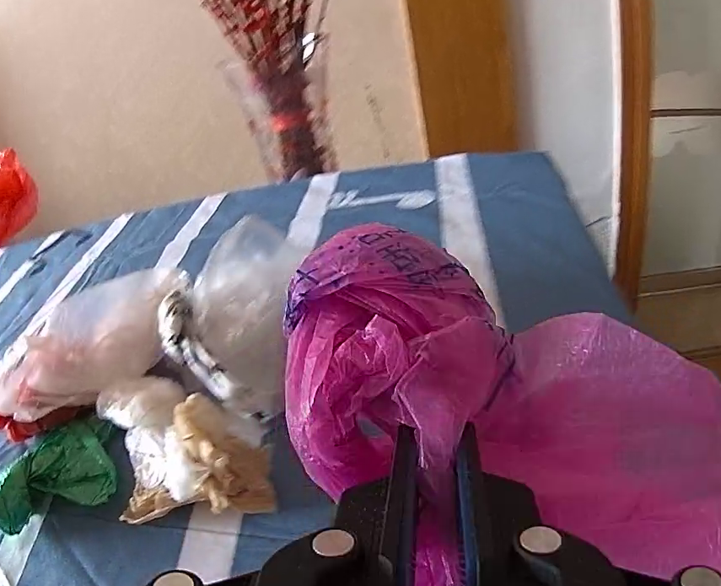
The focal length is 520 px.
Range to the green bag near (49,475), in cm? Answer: 25.2 centimetres
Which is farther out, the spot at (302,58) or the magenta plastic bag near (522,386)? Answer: the spot at (302,58)
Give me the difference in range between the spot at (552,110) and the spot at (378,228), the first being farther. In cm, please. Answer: 69.7 centimetres
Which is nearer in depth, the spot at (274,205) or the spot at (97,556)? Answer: the spot at (97,556)
